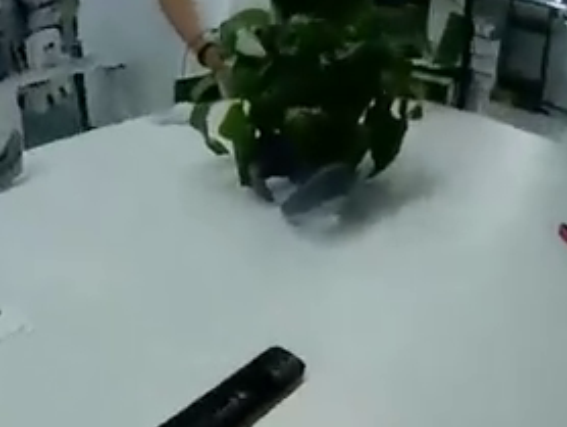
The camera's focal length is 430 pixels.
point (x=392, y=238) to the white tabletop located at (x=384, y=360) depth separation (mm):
204
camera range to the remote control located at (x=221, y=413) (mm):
287
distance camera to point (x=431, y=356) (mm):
367
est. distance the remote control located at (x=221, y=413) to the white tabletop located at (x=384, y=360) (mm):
155
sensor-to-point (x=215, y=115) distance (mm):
679
